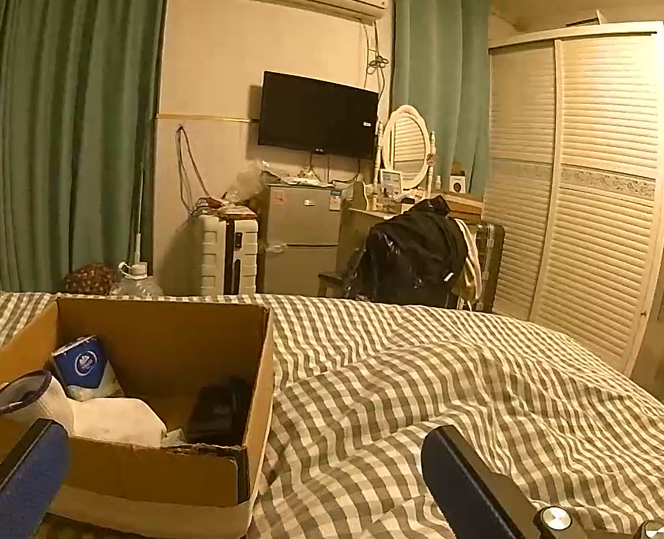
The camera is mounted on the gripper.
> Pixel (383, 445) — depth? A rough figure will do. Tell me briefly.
The estimated depth of pixel (383, 445) from the camera is 0.32 meters.
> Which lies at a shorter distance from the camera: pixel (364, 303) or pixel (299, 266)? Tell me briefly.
Of pixel (364, 303) and pixel (299, 266), nearest the camera position is pixel (364, 303).
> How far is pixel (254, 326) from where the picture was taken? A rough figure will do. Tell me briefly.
Looking through the camera, pixel (254, 326) is about 0.38 meters away.
